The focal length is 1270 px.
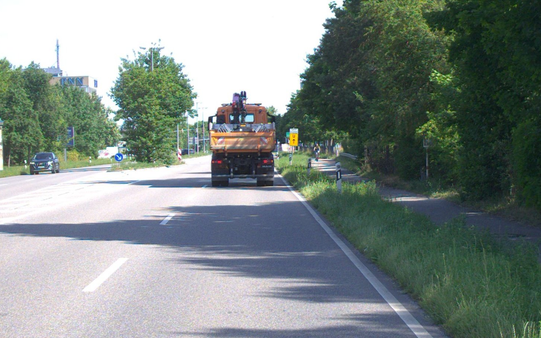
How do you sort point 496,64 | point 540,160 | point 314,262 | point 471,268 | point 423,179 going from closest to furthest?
point 471,268
point 314,262
point 540,160
point 496,64
point 423,179

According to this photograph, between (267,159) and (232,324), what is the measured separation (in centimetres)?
3852

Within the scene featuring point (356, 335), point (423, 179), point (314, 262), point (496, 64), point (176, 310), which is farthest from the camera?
point (423, 179)

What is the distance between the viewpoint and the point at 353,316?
36.6 feet

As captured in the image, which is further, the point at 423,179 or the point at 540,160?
the point at 423,179

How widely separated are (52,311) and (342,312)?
2644mm

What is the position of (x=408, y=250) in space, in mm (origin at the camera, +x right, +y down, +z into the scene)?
(1687, 998, 15580)

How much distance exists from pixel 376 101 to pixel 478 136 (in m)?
12.9

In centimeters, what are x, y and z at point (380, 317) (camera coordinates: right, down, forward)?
(97, 129, 1118)

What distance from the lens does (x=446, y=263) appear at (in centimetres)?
1281

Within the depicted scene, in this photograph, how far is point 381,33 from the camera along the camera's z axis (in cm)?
4715

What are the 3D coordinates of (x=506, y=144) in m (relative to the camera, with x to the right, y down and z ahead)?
(5.50, -0.57, 29.55)

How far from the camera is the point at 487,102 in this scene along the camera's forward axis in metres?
30.7

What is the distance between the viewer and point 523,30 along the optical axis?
2150 centimetres

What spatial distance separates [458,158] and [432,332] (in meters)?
29.9

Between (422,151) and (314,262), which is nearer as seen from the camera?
(314,262)

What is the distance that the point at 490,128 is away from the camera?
31417 millimetres

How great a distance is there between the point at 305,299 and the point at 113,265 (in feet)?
13.4

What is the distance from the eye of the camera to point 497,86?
31031 mm

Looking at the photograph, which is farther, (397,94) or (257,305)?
(397,94)

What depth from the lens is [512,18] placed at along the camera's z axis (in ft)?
74.1

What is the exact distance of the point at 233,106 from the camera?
53749 mm

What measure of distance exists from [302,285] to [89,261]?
394 centimetres
